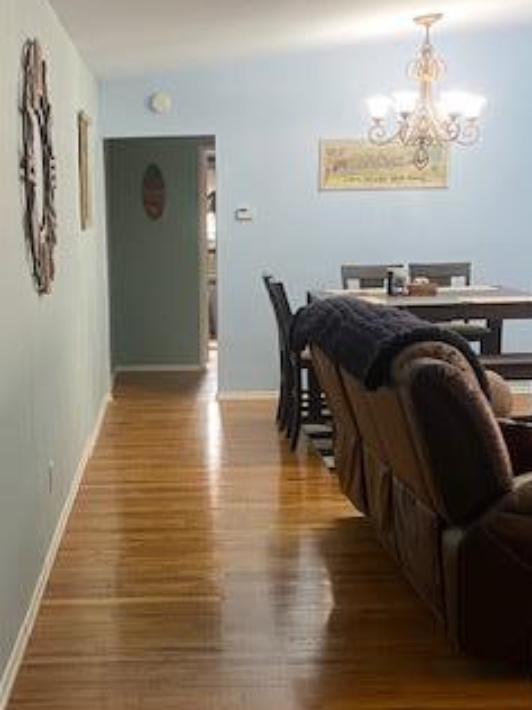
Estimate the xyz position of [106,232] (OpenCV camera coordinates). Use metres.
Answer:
(-1.30, -0.99, 8.81)

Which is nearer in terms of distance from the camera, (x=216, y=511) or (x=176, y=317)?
(x=216, y=511)

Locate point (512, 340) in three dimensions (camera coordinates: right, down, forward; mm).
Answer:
(1829, -97, 8238)

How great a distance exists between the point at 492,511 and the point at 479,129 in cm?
548

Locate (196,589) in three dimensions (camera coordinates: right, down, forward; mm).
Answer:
(-255, 864, 3907)

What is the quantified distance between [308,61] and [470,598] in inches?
221

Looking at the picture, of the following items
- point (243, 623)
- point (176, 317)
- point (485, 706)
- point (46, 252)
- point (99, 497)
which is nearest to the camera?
point (485, 706)

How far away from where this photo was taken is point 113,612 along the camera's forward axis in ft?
12.1

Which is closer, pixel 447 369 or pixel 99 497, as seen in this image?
pixel 447 369

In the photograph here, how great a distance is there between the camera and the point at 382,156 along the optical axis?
8.04 metres

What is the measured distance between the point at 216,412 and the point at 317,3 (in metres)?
2.95

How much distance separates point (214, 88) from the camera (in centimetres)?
797

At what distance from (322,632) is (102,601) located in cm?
83

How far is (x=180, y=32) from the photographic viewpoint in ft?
20.0

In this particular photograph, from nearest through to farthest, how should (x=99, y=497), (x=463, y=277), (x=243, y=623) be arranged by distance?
1. (x=243, y=623)
2. (x=99, y=497)
3. (x=463, y=277)

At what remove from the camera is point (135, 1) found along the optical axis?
5029 mm

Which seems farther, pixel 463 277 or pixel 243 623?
pixel 463 277

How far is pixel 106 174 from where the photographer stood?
9.49 metres

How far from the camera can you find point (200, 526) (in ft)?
15.5

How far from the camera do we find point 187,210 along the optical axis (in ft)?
31.5

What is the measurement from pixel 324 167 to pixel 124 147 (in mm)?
2232

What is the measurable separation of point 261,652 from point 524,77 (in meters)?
5.83

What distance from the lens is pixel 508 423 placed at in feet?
13.1
